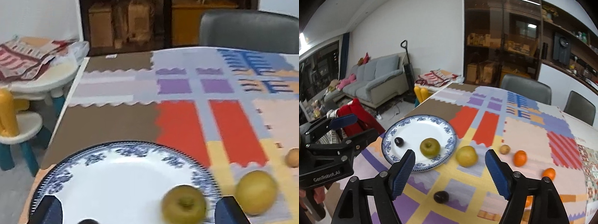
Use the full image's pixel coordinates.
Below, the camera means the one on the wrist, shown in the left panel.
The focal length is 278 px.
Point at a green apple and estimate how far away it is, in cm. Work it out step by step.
Location: (183, 208)
Edge pixels: (160, 210), (207, 207)
Apparent size = sqrt((207 - 160)^2 + (210 - 207)^2) = 47 px
Physical size: about 4.6 cm
Distance = focal length * physical size / apparent size = 278 * 4.6 / 47 = 27.2 cm
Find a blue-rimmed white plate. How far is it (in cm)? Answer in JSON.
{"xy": [128, 165], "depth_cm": 35.8}
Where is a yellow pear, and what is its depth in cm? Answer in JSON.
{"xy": [255, 193], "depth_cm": 26.7}
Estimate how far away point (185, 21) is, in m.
1.233
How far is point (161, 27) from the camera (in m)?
1.353
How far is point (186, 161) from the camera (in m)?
0.350
